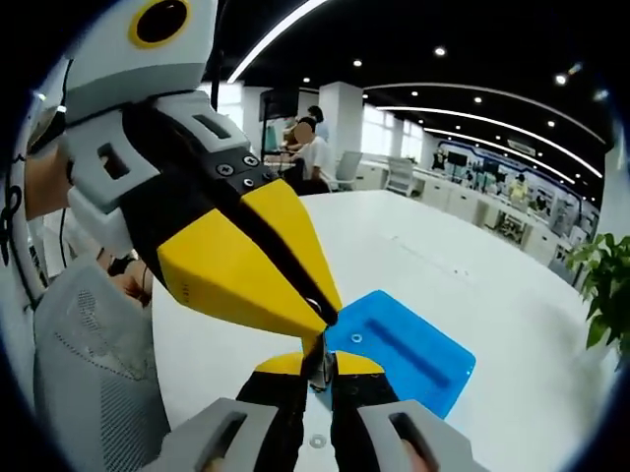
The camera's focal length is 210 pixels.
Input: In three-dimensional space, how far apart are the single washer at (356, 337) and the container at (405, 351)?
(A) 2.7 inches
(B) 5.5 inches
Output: A
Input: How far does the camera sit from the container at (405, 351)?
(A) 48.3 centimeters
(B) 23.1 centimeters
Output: B
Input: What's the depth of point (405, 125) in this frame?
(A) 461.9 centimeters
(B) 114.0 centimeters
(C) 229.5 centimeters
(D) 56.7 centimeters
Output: A
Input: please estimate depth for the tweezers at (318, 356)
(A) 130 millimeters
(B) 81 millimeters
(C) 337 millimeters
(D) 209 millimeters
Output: B
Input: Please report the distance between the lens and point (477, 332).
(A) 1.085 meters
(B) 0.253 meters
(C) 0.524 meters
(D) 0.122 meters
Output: B
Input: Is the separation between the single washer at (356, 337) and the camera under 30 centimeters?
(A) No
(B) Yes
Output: B
